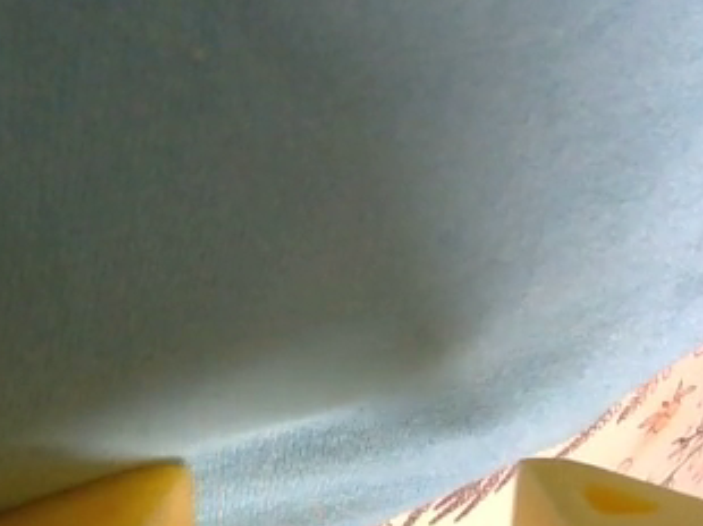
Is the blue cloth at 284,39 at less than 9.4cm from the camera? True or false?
true
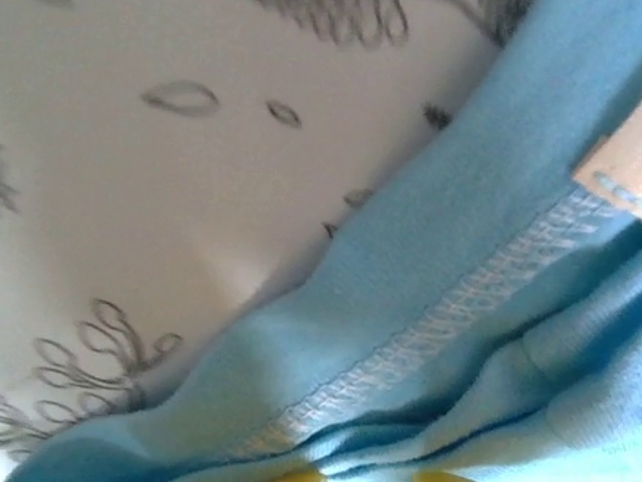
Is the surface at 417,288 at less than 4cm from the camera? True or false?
false
